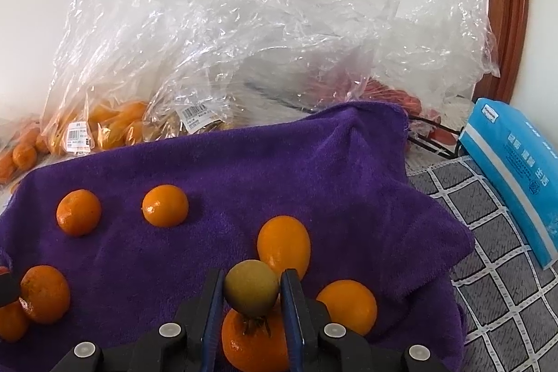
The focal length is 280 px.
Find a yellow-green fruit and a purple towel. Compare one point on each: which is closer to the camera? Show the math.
Yellow-green fruit: at (250, 283), depth ≈ 10.9 cm
Purple towel: at (332, 169), depth ≈ 21.3 cm
Compare the depths: 10.9 < 21.3
Answer: yellow-green fruit
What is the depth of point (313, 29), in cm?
19.3
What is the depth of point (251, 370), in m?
0.112
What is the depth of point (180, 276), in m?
0.176
